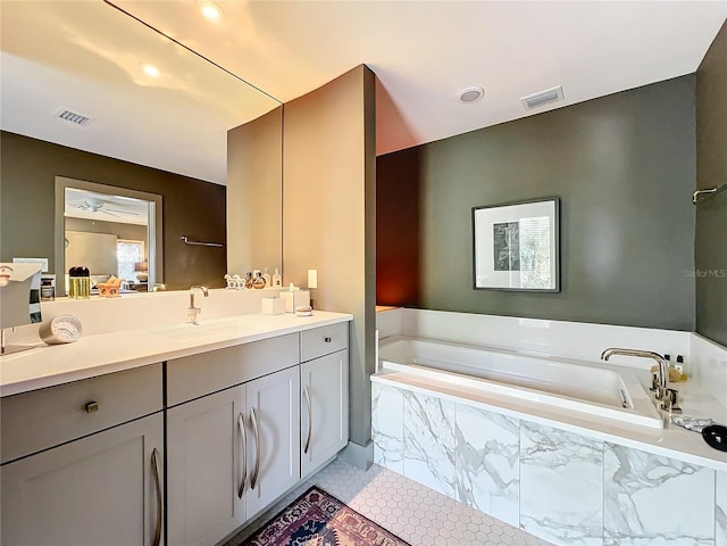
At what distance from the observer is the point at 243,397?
126cm

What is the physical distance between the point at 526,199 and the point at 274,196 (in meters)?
1.93

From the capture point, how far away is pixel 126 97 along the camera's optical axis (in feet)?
4.99

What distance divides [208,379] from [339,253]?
3.37 ft

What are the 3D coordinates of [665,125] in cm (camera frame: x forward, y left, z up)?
(190, -191, 93)

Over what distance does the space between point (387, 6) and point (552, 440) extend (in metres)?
2.09

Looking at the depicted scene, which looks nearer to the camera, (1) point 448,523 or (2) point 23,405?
(2) point 23,405

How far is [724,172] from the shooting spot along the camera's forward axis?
57.8 inches

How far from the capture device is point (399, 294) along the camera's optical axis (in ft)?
9.94

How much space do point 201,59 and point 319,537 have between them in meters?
2.49

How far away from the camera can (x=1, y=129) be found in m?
1.13

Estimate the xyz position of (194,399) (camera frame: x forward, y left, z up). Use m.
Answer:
(1.11, 0.62, -0.47)

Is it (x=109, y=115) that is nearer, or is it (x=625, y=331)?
(x=109, y=115)

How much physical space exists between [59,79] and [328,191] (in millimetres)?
1336

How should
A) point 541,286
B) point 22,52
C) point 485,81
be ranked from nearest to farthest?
point 22,52 → point 485,81 → point 541,286

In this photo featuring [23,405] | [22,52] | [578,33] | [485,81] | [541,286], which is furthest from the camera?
[541,286]

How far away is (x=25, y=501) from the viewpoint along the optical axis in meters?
0.77

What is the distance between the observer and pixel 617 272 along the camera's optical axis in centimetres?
206

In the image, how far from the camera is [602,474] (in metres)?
1.22

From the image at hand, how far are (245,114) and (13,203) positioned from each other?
1.30 m

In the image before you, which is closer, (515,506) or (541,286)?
(515,506)

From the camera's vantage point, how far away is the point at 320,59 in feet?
5.65

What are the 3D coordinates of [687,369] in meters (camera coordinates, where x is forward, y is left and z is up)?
(1.81, -1.95, -0.58)
